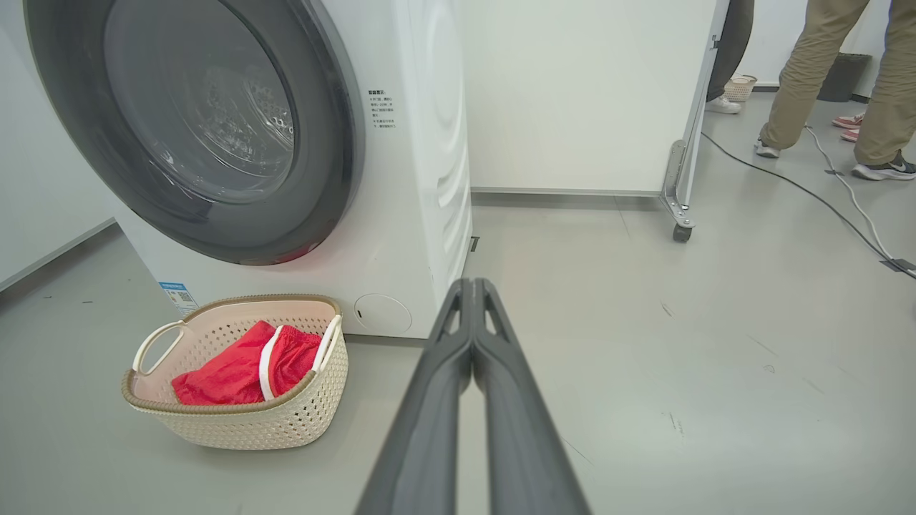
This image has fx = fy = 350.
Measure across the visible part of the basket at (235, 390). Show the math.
Actual size: about 24.5 cm
Edge pixels: (232, 299), (237, 449)
Size in pixels = sqrt((237 - 232)^2 + (449 - 299)^2) = 150 px
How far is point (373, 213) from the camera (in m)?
0.504
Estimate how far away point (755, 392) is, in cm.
53.8
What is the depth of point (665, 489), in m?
0.441
